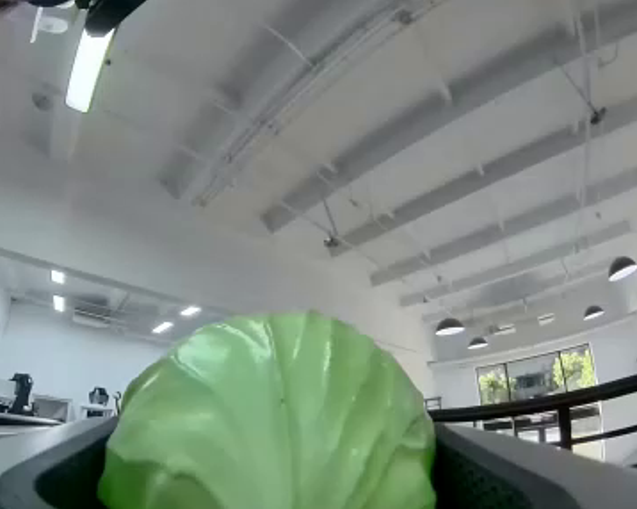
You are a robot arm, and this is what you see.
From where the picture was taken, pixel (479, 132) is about 2.9 metres away.
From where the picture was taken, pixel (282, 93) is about 2.1 metres away.
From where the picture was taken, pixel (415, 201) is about 4.1 metres away.
